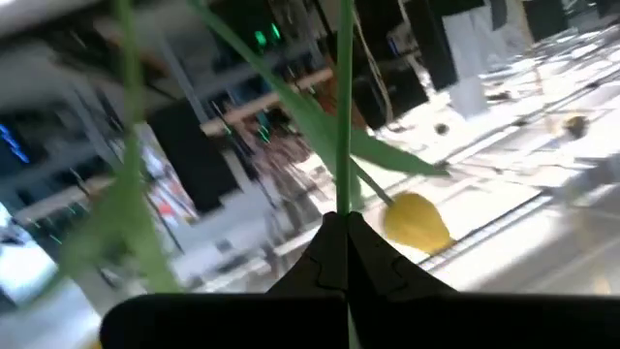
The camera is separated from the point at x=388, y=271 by 6.7cm.
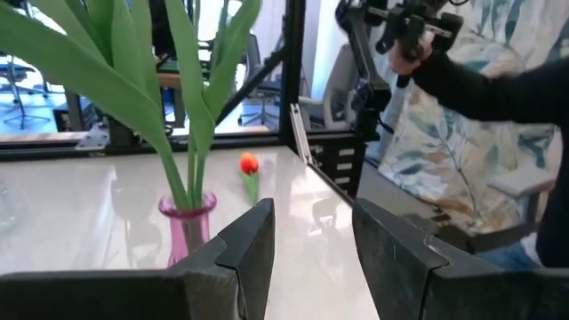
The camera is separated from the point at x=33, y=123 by 291.6cm.
